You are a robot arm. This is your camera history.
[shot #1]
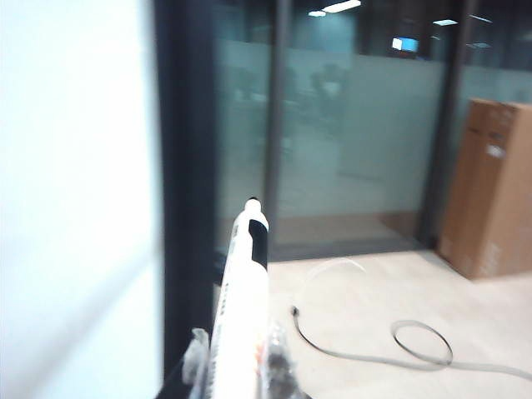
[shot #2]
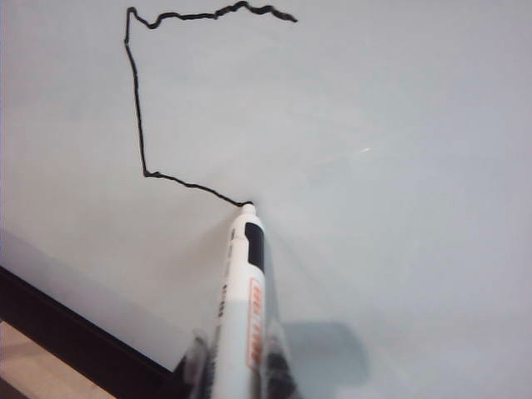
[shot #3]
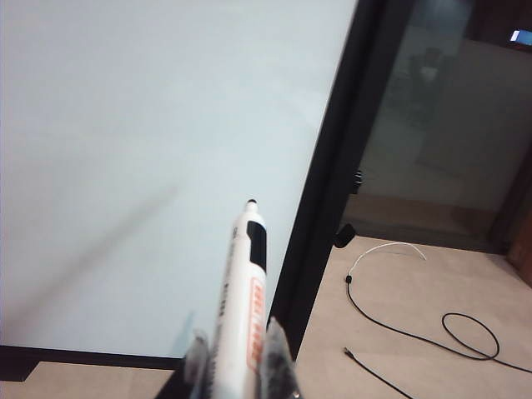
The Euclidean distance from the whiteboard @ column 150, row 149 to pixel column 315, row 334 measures one hundred twenty-eight centimetres.
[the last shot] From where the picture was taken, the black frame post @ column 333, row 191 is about thirty-one centimetres away.
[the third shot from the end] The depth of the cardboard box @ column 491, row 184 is two hundred eight centimetres.
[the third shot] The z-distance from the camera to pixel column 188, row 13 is twenty-six centimetres.
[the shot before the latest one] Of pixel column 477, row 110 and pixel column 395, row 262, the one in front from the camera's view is pixel column 477, row 110.
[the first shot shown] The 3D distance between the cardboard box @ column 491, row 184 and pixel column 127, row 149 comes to two hundred twenty-nine centimetres.
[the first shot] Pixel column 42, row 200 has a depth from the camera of twenty centimetres.
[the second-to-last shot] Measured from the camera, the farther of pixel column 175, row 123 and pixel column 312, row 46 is pixel column 175, row 123.
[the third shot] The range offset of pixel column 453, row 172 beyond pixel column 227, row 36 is one hundred ninety-two centimetres.
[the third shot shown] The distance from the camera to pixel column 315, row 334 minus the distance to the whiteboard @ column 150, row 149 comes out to one hundred thirteen centimetres.
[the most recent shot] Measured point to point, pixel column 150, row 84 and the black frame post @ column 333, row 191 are sixteen centimetres apart.
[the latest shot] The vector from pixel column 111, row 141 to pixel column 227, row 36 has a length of twelve centimetres.
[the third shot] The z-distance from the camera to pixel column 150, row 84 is twenty-seven centimetres.
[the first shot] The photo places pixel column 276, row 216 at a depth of two hundred ten centimetres.
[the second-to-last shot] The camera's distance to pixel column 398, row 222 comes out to fifteen centimetres.
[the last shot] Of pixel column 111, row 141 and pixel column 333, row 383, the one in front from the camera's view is pixel column 111, row 141.
